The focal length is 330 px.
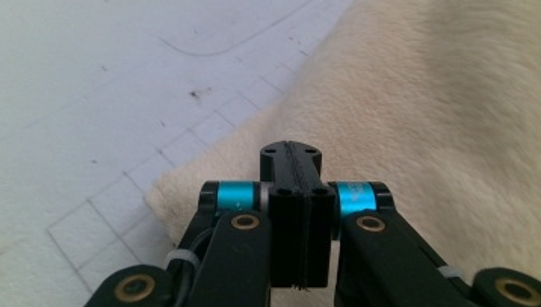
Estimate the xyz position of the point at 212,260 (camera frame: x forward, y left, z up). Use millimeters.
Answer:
(61, 11, -20)

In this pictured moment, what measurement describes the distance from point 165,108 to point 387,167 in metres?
0.120

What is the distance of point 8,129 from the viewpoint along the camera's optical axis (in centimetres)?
15.9

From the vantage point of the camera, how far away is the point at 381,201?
0.085 meters

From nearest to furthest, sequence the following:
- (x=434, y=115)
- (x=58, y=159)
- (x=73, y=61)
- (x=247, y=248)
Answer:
(x=247, y=248) < (x=434, y=115) < (x=58, y=159) < (x=73, y=61)

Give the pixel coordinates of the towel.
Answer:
(464,86)

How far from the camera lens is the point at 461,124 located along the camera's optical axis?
0.391ft

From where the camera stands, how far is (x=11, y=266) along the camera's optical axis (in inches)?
4.90

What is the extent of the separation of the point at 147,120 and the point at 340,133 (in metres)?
0.102

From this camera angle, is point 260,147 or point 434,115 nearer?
point 434,115

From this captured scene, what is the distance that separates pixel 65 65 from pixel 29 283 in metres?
0.125

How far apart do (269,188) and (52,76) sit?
16.8cm

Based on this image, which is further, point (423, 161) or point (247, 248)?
point (423, 161)

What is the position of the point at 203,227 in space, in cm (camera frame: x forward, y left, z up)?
(7.9, 1.7, -1.8)

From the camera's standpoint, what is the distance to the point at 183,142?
0.169 meters

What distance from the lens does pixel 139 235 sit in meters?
0.139

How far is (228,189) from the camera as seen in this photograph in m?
0.086

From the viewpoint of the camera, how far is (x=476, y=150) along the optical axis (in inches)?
4.43
